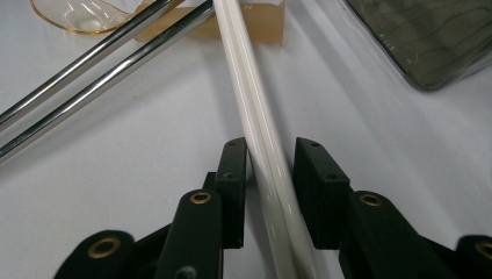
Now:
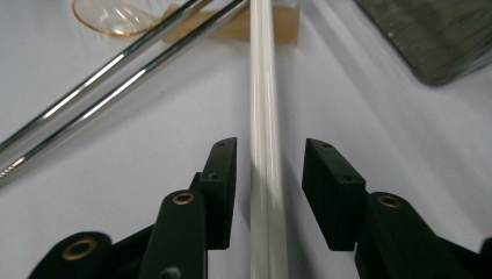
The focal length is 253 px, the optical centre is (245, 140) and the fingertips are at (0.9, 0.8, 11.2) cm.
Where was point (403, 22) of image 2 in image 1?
[394, 23]
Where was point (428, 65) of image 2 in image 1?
[421, 69]
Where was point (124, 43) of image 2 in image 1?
[95, 40]
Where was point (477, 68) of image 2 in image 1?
[472, 72]
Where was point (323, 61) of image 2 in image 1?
[310, 62]
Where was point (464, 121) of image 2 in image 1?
[458, 129]
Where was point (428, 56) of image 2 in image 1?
[421, 59]
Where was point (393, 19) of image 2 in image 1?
[384, 19]
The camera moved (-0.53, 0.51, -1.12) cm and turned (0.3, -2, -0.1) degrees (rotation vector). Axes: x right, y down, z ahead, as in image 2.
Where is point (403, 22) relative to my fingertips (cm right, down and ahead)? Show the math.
Same point in image 1: (394, 23)
Lens distortion: small
Corrected for the turn = (394, 23) rotated by (-0.3, 2, 0.1) degrees = (406, 22)
Parallax in x = 406 - 403 = 3 px, too small to triangulate
Depth by eye ≈ 12.7 cm
Right of the camera = (x - centre x) * depth / focal length = (403 - 245) * 12.7 / 253 = 7.9 cm
Down from the camera = (y - centre y) * depth / focal length = (22 - 140) * 12.7 / 253 = -5.9 cm
From the fingertips = (right, down, depth) - fingertips = (7.9, -5.9, 12.7) - (0.9, 0.8, 11.2) = (7.0, -6.7, 1.5) cm
Between the fingers? no
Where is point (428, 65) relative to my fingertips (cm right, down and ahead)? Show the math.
Same point in image 1: (421, 69)
Lens distortion: small
Corrected for the turn = (421, 69) rotated by (-0.3, 2, 0.1) degrees = (434, 69)
Parallax in x = 434 - 428 = 6 px, too small to triangulate
Depth by eye ≈ 12.4 cm
Right of the camera = (x - centre x) * depth / focal length = (428 - 245) * 12.4 / 253 = 9.0 cm
Down from the camera = (y - centre y) * depth / focal length = (65 - 140) * 12.4 / 253 = -3.7 cm
From the fingertips = (right, down, depth) - fingertips = (9.0, -3.7, 12.4) - (0.9, 0.8, 11.2) = (8.1, -4.5, 1.2) cm
Between the fingers? no
